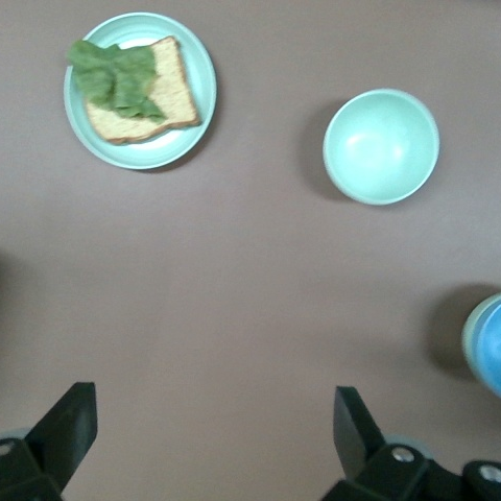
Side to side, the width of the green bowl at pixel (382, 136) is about 14 cm.
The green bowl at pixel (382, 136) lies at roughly 52 cm from the camera.
